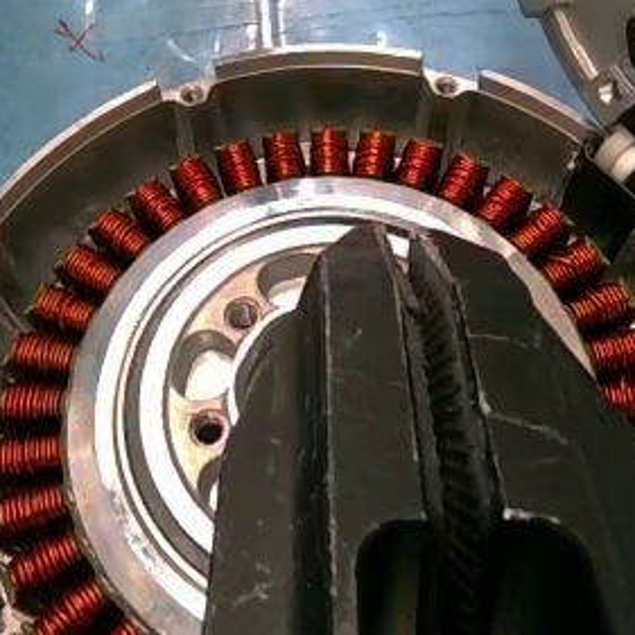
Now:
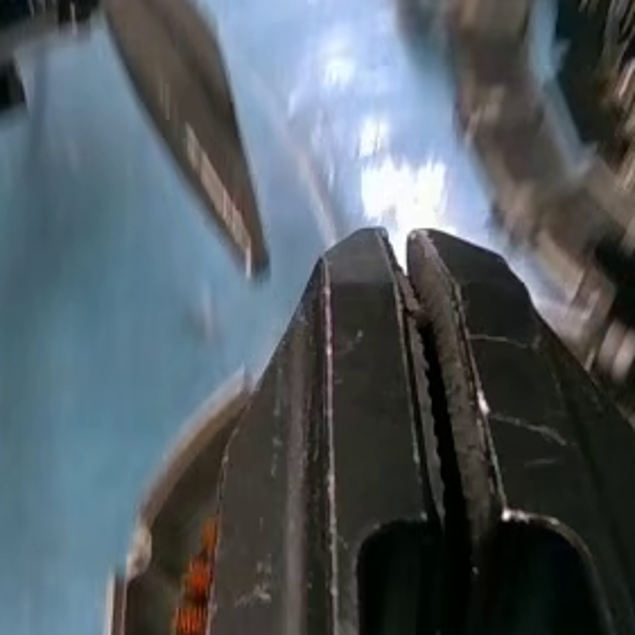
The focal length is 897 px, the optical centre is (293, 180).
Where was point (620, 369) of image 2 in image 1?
[622, 169]
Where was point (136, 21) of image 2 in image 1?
out of view
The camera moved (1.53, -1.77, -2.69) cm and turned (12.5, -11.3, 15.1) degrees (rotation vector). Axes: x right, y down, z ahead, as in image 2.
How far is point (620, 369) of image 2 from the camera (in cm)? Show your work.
Same point in image 1: (622, 169)
Lens distortion: small
Without the rotation = (622, 169) rotated by (-12.5, 11.3, -15.1) degrees = (856, 253)
Disparity in x = 856 - 620 = 236 px
Pixels from centre = 856 - 293 = 563 px
Depth = (focal length * move right - pixels from centre * move ahead) / disparity = (897 * 1.53 - 563 * (-2.69)) / 236 = (1372.41 - (-1514.47)) / 236 = 2886.88 / 236 = 12.2 cm
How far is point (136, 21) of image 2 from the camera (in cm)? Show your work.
Same point in image 1: out of view, so can't triangulate
Depth by eye ~ 15.1 cm
